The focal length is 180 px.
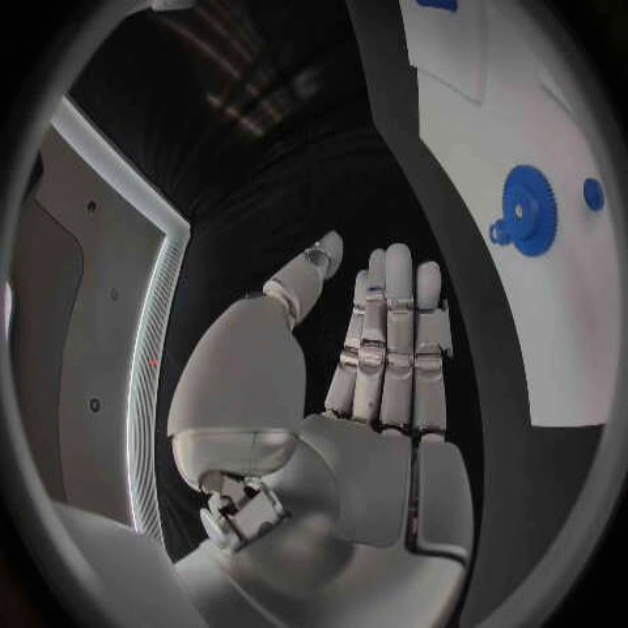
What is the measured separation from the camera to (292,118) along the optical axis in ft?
2.920

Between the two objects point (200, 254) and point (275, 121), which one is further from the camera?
point (200, 254)

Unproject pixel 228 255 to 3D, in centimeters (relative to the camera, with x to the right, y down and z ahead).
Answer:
(-59.5, -31.7, 108.5)

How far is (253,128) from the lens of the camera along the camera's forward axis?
2.941 ft

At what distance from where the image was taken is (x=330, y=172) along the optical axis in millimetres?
888

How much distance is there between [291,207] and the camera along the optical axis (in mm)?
944

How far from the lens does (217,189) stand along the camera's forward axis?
1254mm

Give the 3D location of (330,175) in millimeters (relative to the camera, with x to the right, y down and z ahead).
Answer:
(70, -619, 881)

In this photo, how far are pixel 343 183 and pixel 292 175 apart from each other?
376 millimetres

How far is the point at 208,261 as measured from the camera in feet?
3.891

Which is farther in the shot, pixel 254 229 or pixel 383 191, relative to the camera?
pixel 254 229

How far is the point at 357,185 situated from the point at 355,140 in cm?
33.4

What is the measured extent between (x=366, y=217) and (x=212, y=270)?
1.046m

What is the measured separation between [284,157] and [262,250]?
0.637 meters

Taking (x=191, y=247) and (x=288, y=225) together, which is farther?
(x=191, y=247)

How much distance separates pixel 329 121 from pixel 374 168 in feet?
1.687

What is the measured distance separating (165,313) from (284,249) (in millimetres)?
1265

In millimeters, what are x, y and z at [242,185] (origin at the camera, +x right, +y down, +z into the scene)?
(-607, -844, 1235)

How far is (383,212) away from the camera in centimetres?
71.2

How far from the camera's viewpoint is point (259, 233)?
3.288 ft

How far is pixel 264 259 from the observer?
932mm
